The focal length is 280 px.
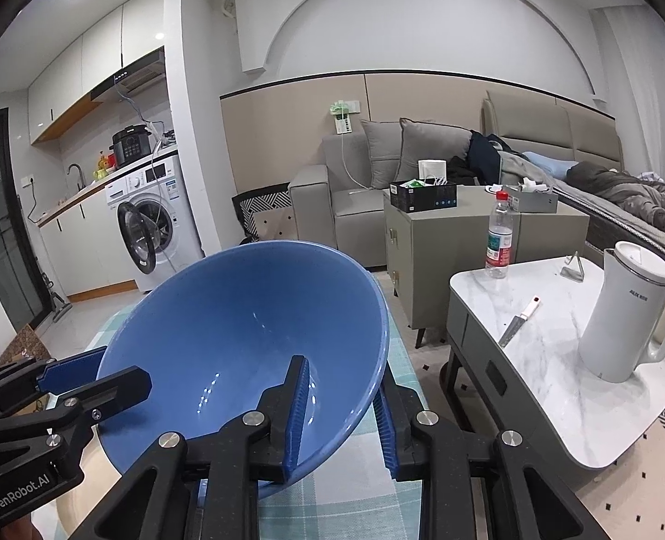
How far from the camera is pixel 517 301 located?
0.56m

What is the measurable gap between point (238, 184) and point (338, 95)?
3.240 ft

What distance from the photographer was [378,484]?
0.21 meters

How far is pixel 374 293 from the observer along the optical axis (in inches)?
5.25

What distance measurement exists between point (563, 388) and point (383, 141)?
160.8 cm

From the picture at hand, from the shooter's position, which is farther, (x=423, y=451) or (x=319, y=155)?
(x=319, y=155)

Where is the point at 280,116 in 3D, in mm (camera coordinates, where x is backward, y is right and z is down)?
(-1778, -370, -1099)

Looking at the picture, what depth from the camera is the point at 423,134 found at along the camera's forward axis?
1.31 m

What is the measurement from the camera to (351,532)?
0.17 m

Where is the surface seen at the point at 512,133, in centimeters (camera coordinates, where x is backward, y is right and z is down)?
(-163.9, 134.4, -107.3)

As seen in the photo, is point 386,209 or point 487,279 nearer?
point 487,279

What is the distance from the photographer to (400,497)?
193mm

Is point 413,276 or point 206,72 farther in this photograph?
point 206,72

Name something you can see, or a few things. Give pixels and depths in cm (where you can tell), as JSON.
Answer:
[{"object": "water bottle", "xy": [499, 235]}, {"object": "white kettle", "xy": [630, 309]}, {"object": "marble side table", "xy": [556, 346], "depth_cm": 41.2}, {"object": "knife", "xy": [517, 323], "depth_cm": 49.0}]

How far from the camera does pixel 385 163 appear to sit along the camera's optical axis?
1.64 metres

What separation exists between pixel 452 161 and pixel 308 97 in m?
1.07

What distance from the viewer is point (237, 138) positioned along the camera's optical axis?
183.9 cm

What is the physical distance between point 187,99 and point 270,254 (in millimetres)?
1635
